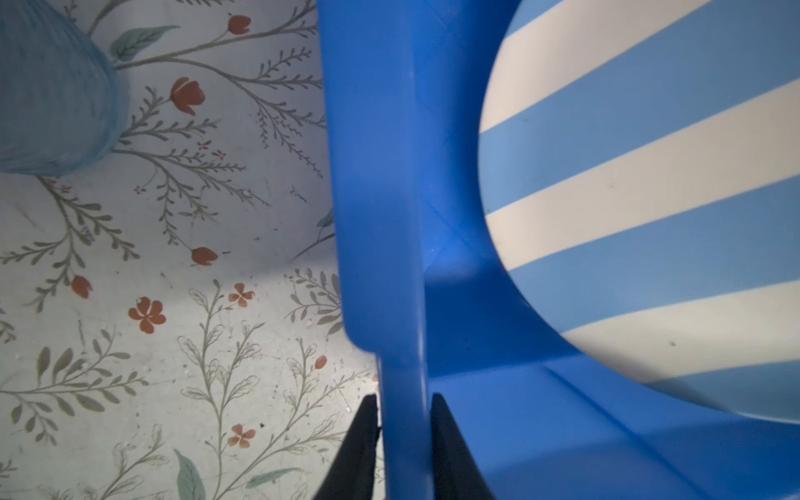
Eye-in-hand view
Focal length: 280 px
whats the distance to the striped plate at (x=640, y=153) from the gripper fingers
=> Roughly 5.2 inches.
